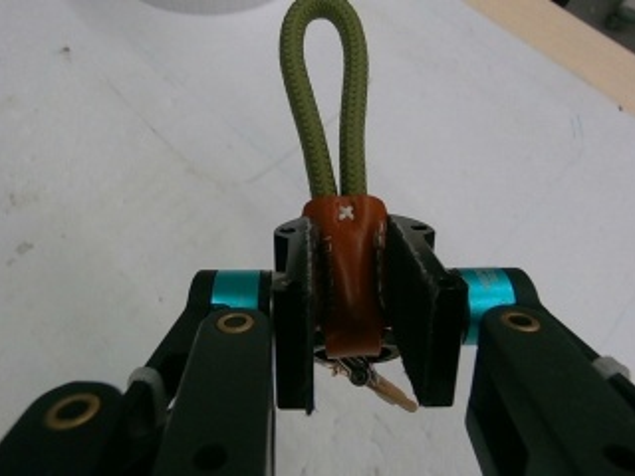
What's the distance from my viewpoint to the key strap @ (342, 262)? Report lengths in cm. Digits only. 9.2
Tell me if the spot at pixel (256, 334) is nearer to the camera than 4.5 centimetres. True or false? false
Which is further off, the spot at pixel (78, 68) or the spot at pixel (294, 443)? spot at pixel (78, 68)
What depth does the camera see the spot at pixel (286, 326) at? Report lengths in cm. Digits only. 7.5
distance from camera to the spot at pixel (217, 286)? Report lengths in cm. Digits only. 8.1
From this vantage point, how far off is the spot at pixel (94, 229)? Report lengths in cm. Digits only. 24.0
Find the distance between the spot at pixel (338, 46) and the camera. Report lengths in cm. Digits only. 30.5
